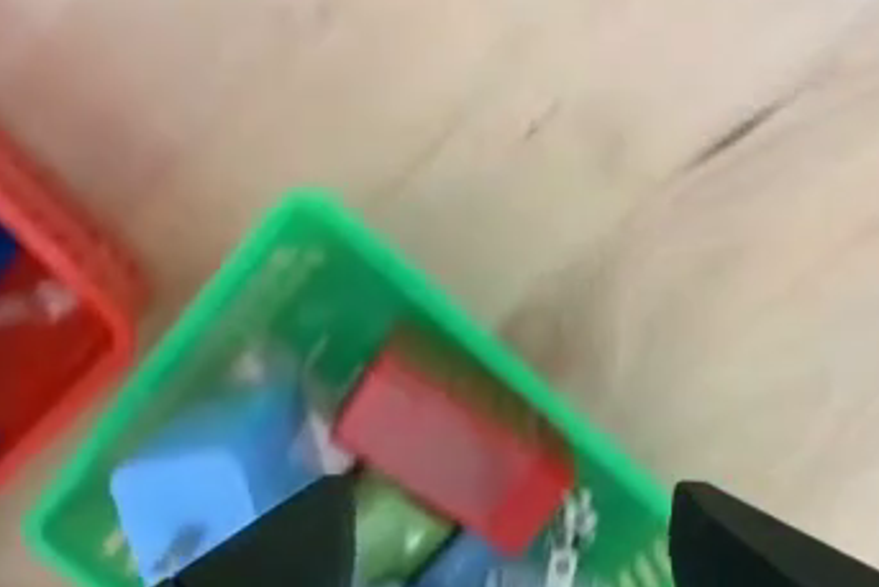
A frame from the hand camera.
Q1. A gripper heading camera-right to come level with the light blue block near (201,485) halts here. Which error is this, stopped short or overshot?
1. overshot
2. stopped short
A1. 1

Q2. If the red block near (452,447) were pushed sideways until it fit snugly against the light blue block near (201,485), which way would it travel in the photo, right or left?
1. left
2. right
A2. 1

